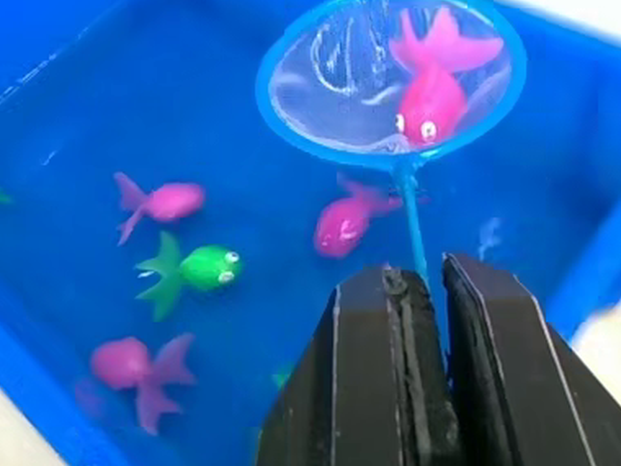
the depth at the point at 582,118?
21.4 cm.
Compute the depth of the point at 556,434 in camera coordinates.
5.7 cm.
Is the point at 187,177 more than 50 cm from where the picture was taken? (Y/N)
N.
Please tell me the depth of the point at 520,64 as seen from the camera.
16.4 cm.
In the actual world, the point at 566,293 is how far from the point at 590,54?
8.2 cm.
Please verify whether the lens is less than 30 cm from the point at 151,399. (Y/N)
Y.
